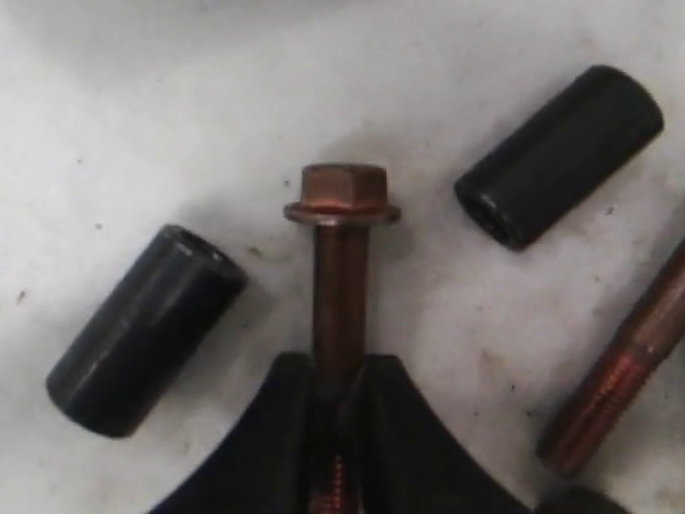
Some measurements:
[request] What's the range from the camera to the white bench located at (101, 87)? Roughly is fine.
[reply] 11 cm
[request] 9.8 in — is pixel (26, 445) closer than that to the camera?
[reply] Yes
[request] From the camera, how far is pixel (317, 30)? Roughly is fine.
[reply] 11 cm
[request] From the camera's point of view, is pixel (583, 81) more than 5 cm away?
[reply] Yes
